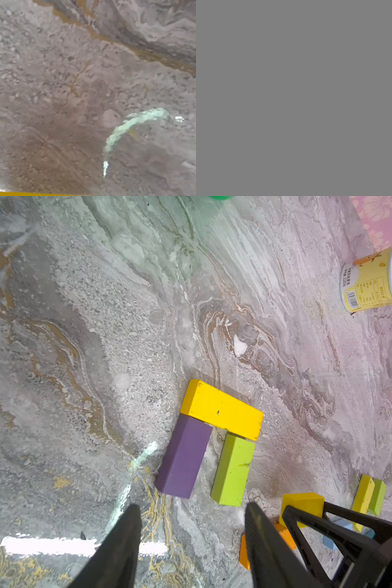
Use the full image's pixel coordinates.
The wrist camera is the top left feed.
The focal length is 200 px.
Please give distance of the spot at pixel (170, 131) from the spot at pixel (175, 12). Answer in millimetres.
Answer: 60
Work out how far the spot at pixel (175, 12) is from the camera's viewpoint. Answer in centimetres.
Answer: 12
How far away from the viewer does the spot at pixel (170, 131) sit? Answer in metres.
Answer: 0.13
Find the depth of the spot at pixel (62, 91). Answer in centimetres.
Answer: 11
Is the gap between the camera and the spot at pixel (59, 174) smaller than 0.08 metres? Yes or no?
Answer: no
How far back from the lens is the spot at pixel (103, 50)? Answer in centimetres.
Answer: 12
